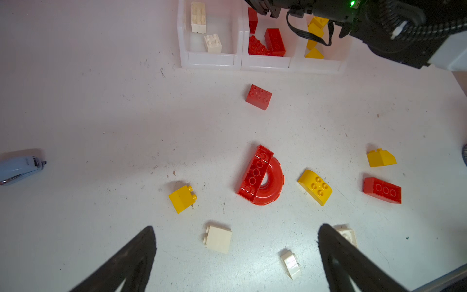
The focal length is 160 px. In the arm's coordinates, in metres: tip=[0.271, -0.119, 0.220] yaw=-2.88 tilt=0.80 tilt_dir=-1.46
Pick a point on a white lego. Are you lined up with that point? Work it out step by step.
White lego: at (218, 239)
Going straight down, the gripper lands at: (215, 213)
Offset right in the image ≈ 0.005 m
Offset up in the image ≈ -0.035 m
Image right, in the arm's axes = (cos(yaw), sin(yaw)) = (cos(-2.88), sin(-2.88)) = (-0.966, -0.259)
Image up, in the arm's axes = (-sin(yaw), cos(yaw)) = (0.259, -0.966)
Move = offset right × image right + offset up × image up = 0.005 × (-0.966, -0.259) + (-0.035) × (0.259, -0.966) = (-0.014, 0.033) m
Target = tip + move = (0.271, -0.119) + (-0.014, 0.033) = (0.257, -0.086) m
Distance to move = √((-0.014)² + 0.033²) = 0.036 m
Lined up (within 0.02 m)? 0.036 ≥ 0.02, so no
